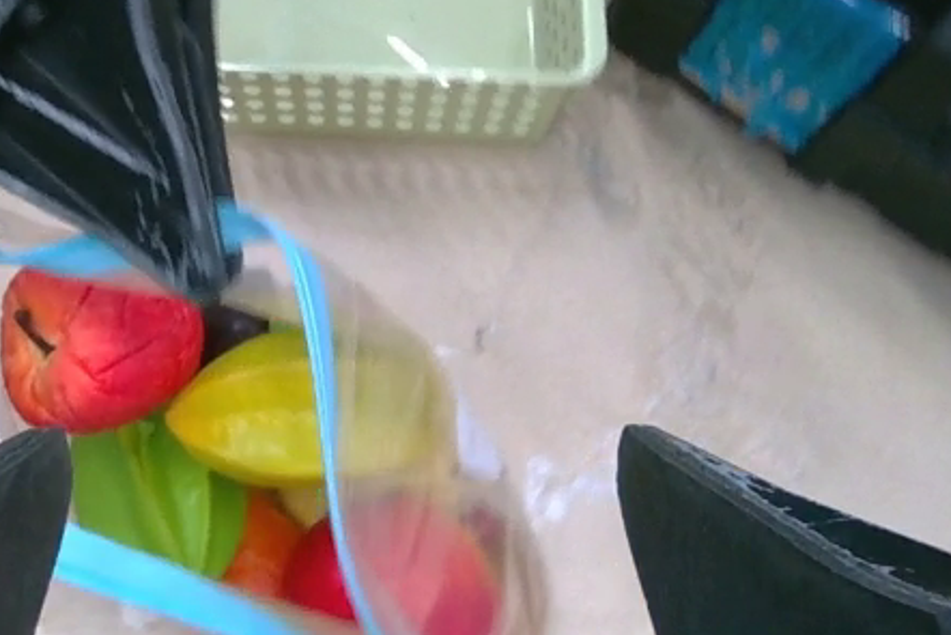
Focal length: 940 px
Is the red fruit at pixel (x=100, y=341) to the left or right of the bag at pixel (x=295, y=509) in the image?
Answer:
Left.
If the bag at pixel (x=295, y=509) is your reference, is the red fruit at pixel (x=100, y=341) up or down in this image?
Answer:
Up.
Would a 6.2cm advance along the gripper axis leave the fingertips short of the level of the red fruit at pixel (x=100, y=341)?
Answer:
Yes.
